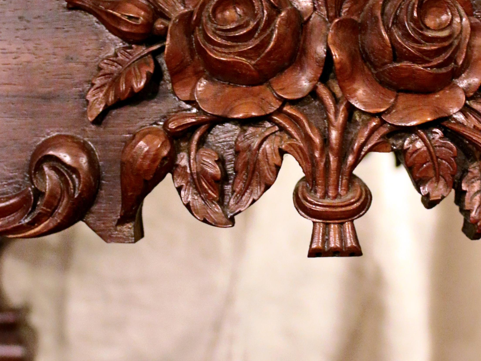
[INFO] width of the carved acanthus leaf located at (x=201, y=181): 0.7 inches.
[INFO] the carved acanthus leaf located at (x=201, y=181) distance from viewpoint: 21.7 inches.
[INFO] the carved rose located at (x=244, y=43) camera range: 21.2 inches.
